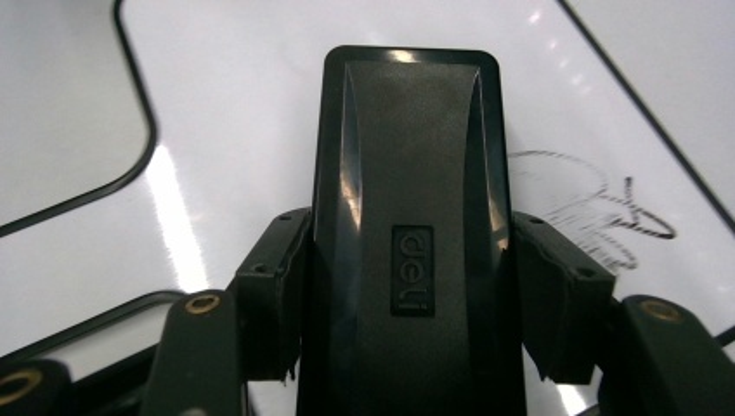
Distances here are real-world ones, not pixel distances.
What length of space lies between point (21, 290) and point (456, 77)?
0.139 metres

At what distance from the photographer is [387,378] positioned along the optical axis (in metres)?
0.071

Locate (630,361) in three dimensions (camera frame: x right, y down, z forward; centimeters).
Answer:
(4.0, 2.3, 5.6)

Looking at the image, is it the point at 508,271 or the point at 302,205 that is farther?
the point at 302,205

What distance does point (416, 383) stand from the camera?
0.070 meters

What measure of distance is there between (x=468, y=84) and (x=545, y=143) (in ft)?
0.185

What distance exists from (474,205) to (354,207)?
2.6cm

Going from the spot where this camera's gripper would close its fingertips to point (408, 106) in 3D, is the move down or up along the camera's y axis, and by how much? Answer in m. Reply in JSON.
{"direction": "up", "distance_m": 0.030}

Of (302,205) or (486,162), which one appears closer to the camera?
(486,162)

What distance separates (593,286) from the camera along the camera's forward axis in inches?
2.42

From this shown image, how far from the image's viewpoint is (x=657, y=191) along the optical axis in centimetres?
12.7

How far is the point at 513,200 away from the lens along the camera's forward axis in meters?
0.124

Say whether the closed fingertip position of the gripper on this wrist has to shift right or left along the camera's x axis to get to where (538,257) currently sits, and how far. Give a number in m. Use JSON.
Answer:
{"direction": "right", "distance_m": 0.024}

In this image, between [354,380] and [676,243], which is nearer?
[354,380]

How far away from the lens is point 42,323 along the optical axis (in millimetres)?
110

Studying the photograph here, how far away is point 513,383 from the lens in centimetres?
7.1

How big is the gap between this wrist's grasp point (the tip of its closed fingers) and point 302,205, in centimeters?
3.2

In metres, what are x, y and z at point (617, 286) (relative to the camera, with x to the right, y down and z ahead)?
(0.079, 0.025, 0.117)

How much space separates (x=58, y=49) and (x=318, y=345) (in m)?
0.153

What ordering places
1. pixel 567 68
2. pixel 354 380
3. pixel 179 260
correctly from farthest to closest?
pixel 567 68, pixel 179 260, pixel 354 380

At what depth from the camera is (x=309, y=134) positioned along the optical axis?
13.0 centimetres

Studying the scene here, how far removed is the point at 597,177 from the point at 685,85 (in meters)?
0.060

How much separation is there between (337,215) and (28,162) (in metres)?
0.120

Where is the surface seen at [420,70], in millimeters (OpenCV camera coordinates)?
(13, -33, 91)

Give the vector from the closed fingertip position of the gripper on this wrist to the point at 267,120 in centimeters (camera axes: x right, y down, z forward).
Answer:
(-4.3, -3.7, 1.9)

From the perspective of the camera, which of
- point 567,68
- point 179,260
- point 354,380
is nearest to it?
point 354,380

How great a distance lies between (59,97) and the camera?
135 mm
